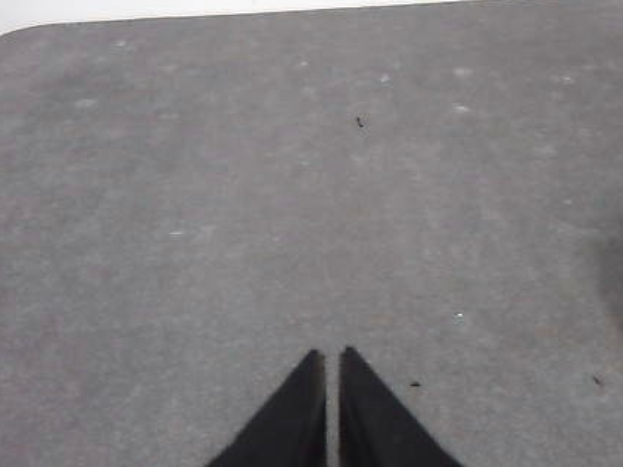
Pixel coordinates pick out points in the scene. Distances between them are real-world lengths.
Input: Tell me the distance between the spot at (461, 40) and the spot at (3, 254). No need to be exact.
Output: The spot at (461, 40) and the spot at (3, 254) are 42 cm apart.
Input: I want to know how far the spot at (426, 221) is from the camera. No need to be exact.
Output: The estimated depth of the spot at (426, 221) from the camera is 37 cm.
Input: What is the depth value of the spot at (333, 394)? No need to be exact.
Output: The estimated depth of the spot at (333, 394) from the camera is 27 cm.
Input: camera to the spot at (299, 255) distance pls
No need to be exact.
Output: The spot at (299, 255) is at a depth of 35 cm.
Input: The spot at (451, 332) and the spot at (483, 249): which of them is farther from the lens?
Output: Between the spot at (483, 249) and the spot at (451, 332), the one that lies farther from the camera is the spot at (483, 249).
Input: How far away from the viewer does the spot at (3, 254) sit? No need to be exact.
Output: The camera sees the spot at (3, 254) at a depth of 36 cm.
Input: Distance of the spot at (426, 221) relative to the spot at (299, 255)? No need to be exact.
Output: Taking depth into account, the spot at (299, 255) and the spot at (426, 221) are 7 cm apart.
